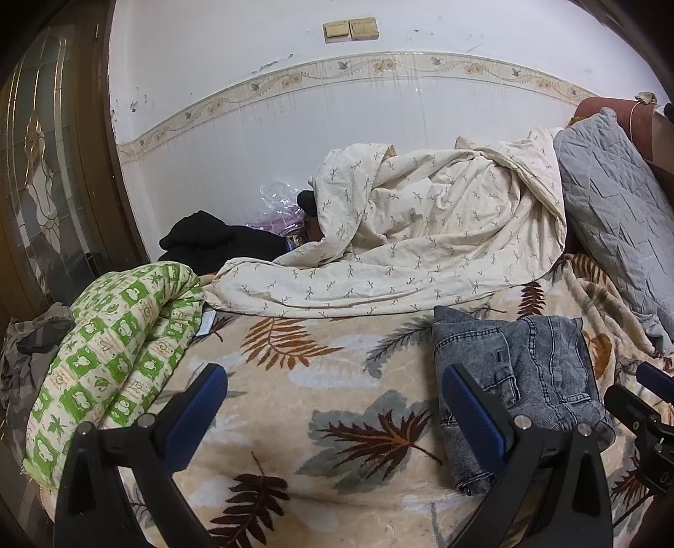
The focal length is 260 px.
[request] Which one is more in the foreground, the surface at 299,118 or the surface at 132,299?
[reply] The surface at 132,299.
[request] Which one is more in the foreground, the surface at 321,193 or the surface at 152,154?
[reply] The surface at 321,193.
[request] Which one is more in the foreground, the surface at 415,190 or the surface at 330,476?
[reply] The surface at 330,476.
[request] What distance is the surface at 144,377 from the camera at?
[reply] 0.296 m.
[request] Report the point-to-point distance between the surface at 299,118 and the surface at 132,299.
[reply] 0.714 m.
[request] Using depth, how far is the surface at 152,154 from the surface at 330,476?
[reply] 1.239 m.
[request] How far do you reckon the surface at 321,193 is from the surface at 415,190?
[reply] 0.198 m.
